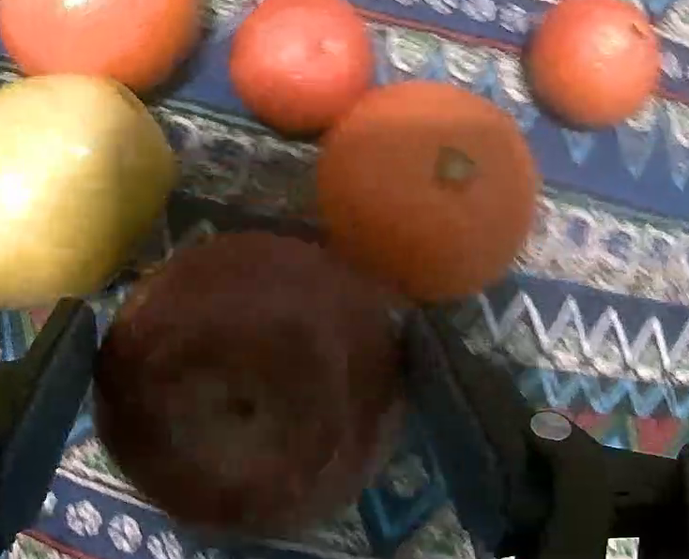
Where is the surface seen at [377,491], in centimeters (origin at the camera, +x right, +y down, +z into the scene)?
(1.2, 6.7, 17.5)

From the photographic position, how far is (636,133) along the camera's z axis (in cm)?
19.8

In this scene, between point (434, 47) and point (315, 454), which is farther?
point (434, 47)

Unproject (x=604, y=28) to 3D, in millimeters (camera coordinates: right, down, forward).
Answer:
(86, -73, 158)

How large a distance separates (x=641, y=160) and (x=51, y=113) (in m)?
0.200

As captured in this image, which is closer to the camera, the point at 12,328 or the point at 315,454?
the point at 315,454

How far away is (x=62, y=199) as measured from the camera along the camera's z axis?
122 millimetres

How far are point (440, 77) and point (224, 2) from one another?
0.274 feet

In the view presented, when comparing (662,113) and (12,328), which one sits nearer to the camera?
(12,328)

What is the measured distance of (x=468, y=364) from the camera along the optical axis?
0.098 metres

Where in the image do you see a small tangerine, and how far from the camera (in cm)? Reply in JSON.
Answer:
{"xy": [301, 61], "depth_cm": 15.3}

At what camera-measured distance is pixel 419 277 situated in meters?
0.148

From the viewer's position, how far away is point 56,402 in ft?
0.290

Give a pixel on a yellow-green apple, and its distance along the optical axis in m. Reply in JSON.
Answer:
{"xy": [43, 192], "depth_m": 0.120}

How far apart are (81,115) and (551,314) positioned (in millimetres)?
157

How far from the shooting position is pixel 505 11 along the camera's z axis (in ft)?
0.640

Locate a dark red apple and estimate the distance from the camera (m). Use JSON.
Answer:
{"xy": [245, 385], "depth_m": 0.101}

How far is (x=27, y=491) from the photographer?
7.4 cm

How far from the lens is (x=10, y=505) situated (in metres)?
0.067

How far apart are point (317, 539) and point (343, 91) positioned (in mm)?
136
